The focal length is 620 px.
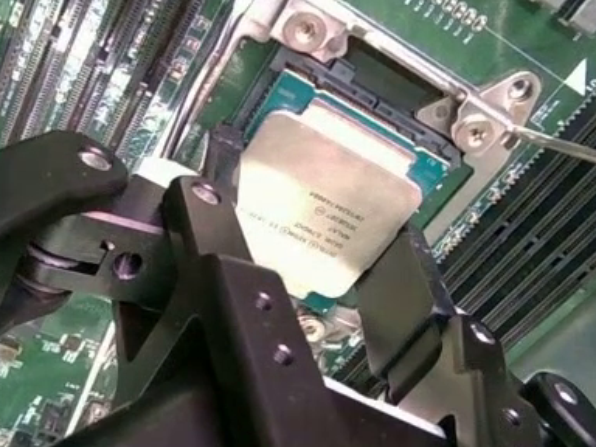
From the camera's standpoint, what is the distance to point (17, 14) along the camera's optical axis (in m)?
0.12

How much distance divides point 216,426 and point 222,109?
8.7cm

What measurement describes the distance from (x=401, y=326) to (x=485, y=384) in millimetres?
30

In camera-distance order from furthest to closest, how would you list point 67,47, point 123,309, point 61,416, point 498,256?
point 61,416, point 498,256, point 67,47, point 123,309

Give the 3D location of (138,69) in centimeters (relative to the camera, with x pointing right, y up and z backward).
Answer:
(-3.5, 3.4, -13.4)

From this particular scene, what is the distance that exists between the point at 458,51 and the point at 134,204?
0.08 metres

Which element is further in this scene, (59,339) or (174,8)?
(59,339)

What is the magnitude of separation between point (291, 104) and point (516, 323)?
0.10 meters

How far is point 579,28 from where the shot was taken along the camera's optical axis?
132mm

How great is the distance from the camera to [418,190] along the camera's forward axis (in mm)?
144

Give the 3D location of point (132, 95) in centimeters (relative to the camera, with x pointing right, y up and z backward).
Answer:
(-3.7, 2.9, -13.7)

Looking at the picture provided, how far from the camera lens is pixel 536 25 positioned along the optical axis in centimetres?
13.7

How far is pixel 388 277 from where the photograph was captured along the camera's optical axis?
14.5 centimetres

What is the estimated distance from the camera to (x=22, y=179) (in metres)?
0.09

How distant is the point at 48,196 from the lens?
0.292ft

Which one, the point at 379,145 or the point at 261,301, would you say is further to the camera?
the point at 379,145

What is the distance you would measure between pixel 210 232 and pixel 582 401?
0.08 meters

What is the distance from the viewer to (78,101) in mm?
137

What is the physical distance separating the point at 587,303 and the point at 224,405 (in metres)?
0.14

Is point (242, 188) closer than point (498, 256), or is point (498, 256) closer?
point (242, 188)

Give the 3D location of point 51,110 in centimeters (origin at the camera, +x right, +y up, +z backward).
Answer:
(-5.6, 2.6, -13.7)

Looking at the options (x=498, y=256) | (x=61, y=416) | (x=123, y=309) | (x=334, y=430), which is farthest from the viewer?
(x=61, y=416)

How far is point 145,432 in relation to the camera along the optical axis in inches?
2.56
